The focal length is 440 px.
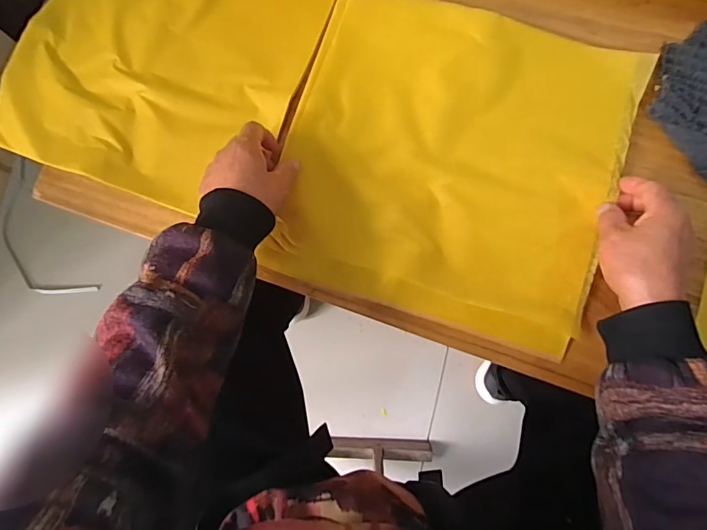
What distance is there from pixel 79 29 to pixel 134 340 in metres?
0.394

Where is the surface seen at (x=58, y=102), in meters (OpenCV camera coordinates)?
(-0.318, -0.176, 0.453)

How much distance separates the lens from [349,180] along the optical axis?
433mm

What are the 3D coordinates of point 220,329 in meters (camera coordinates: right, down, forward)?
(-0.102, 0.049, 0.334)

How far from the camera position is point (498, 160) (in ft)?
1.428

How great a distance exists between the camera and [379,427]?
0.855 meters

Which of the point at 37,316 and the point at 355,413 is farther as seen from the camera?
the point at 37,316

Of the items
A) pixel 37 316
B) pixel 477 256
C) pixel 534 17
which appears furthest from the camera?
pixel 37 316

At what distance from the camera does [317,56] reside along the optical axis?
45.9 centimetres

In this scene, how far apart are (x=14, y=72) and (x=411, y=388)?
2.568 ft

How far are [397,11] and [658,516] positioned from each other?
488mm

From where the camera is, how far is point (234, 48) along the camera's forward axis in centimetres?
46.8

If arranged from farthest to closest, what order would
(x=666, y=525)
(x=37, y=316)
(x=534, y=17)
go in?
1. (x=37, y=316)
2. (x=534, y=17)
3. (x=666, y=525)

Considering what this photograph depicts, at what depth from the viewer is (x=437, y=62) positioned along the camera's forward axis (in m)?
0.452

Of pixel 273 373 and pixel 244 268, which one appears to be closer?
pixel 244 268

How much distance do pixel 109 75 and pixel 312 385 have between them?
2.039ft

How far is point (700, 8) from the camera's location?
464 millimetres

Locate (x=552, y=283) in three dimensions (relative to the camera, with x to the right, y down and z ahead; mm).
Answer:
(189, 17, 423)

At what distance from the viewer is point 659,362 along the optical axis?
326 millimetres

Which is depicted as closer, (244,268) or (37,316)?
(244,268)

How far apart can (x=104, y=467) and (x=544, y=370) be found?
36.8 cm

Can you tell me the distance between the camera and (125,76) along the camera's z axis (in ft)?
1.509

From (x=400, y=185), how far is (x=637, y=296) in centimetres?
21.9
